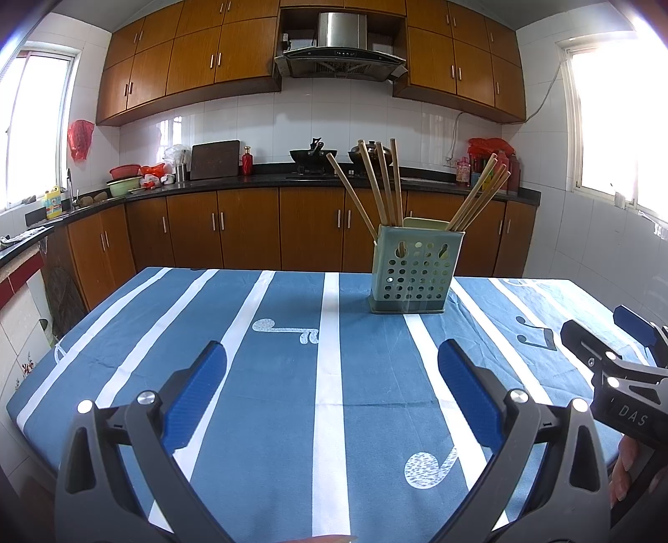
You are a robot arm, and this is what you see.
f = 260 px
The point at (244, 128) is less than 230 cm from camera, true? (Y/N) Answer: Y
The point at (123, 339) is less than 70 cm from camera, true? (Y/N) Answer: Y
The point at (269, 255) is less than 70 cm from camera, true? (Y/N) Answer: N
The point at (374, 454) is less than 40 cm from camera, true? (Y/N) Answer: Y
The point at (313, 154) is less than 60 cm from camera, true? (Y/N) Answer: N
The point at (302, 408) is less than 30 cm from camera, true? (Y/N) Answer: Y
